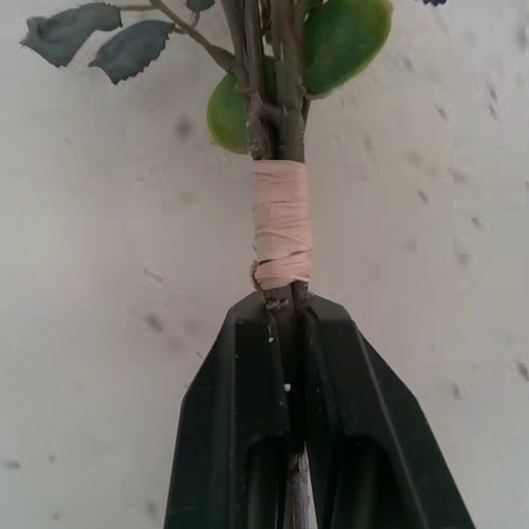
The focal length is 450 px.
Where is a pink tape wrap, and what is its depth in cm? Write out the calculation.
Location: (280, 221)
Opposite edges: (281, 160), (281, 286)
Span in pixels = 286 - 160 = 126 px
Actual span ≈ 2.6 cm
Distance = focal length × actual span / span in pixels = 450 × 2.6 / 126 = 9.3 cm
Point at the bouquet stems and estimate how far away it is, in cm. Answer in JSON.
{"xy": [271, 103], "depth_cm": 9.4}
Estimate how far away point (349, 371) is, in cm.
6.9
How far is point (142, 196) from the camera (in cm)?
14.4
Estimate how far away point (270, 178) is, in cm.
9.3
